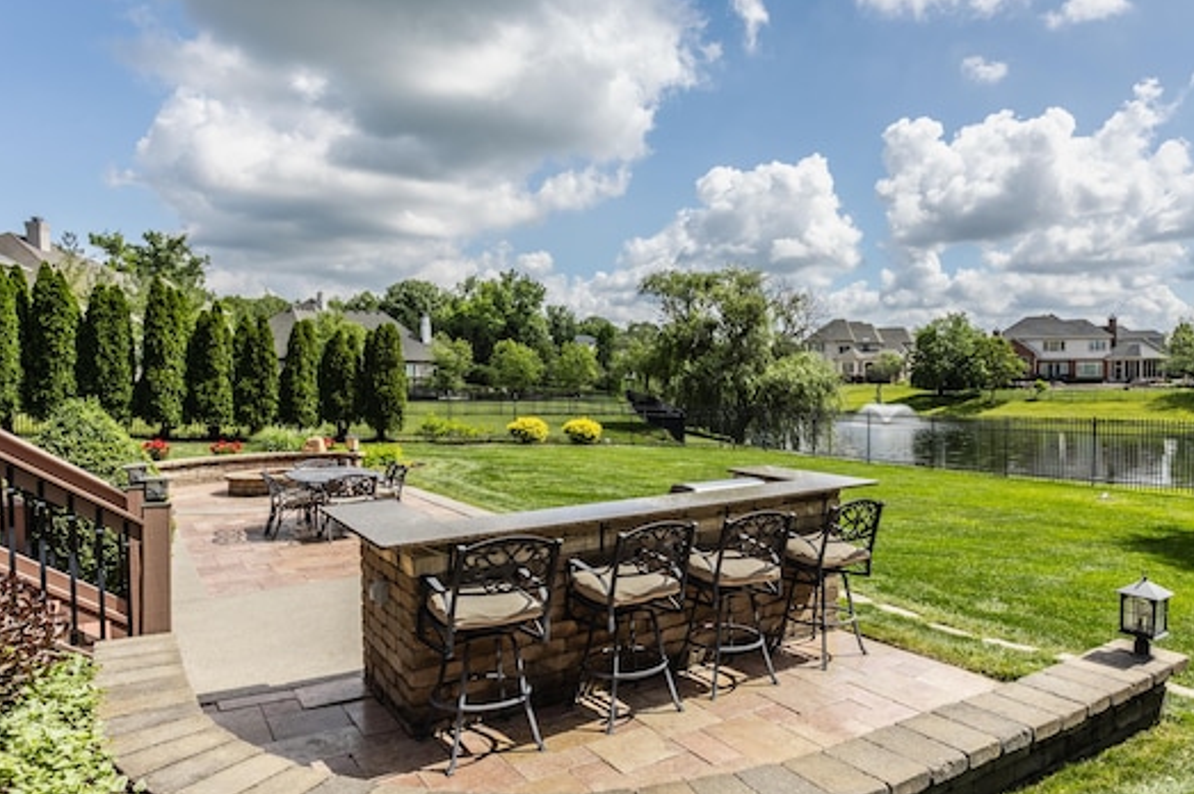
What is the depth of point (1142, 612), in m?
3.777
